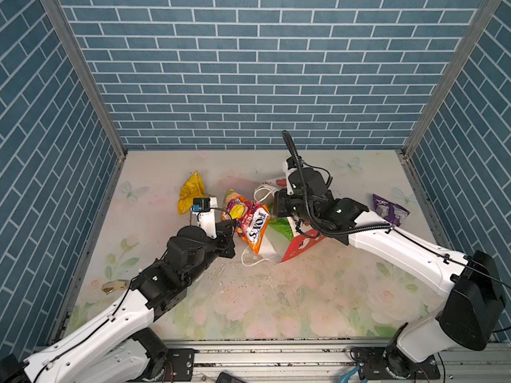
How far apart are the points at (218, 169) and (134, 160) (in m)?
0.358
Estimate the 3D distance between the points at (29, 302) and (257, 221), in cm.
60.7
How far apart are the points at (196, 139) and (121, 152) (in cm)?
32.1
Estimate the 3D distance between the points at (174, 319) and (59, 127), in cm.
65.5
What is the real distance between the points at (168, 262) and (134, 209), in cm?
60.1
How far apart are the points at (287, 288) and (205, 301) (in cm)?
24.1
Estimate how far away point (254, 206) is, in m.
0.804
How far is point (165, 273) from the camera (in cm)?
59.5
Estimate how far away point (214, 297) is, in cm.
86.6
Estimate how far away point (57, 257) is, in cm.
87.0
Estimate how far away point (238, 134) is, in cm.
122.8
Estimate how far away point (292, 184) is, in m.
0.631
